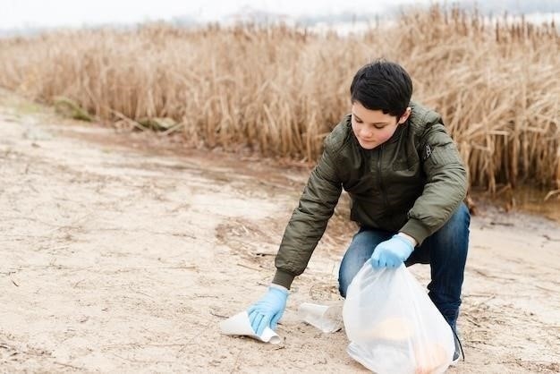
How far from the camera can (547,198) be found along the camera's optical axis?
5.20 meters

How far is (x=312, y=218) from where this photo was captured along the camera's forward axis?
2309 mm

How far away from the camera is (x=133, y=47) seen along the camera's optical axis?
8648mm

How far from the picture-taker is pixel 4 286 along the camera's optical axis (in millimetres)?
2523

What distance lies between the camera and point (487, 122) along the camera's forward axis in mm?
5172

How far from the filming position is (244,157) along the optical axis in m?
6.43

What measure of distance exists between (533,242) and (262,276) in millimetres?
2210

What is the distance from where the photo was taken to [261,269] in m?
3.08

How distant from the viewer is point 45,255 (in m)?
2.92

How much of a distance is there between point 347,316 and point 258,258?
111cm

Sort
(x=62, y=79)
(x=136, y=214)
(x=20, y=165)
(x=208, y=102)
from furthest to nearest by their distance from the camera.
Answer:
1. (x=62, y=79)
2. (x=208, y=102)
3. (x=20, y=165)
4. (x=136, y=214)

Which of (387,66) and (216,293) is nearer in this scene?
(387,66)

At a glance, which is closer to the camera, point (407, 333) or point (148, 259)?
point (407, 333)

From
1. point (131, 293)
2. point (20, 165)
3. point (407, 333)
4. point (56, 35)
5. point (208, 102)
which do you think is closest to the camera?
point (407, 333)

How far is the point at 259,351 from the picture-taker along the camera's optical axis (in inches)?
86.7

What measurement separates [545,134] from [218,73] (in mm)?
3347

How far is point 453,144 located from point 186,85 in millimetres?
5364

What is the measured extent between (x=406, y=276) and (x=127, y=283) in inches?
44.1

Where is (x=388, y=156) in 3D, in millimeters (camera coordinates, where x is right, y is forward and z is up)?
(342, 2248, 97)

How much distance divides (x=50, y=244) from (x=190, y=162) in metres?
3.03

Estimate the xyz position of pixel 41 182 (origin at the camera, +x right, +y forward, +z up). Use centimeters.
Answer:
(-140, 419, 2)

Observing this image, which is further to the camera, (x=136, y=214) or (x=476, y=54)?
(x=476, y=54)

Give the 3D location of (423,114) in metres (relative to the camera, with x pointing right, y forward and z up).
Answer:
(0.45, 2.26, 0.23)
